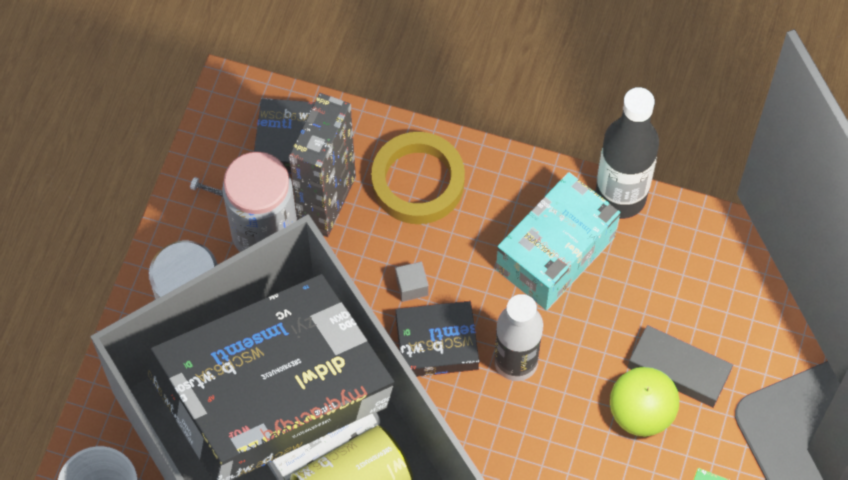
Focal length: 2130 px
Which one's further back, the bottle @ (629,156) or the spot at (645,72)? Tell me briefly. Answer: Farther: the spot at (645,72)
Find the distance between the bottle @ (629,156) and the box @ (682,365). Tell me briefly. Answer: That's roughly 0.24 m.
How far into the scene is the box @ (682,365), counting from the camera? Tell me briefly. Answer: I'd say 2.33 m.
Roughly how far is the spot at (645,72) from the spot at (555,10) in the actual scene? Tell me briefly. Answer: Somewhere around 0.18 m.
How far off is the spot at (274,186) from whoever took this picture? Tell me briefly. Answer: It's about 2.29 m away.
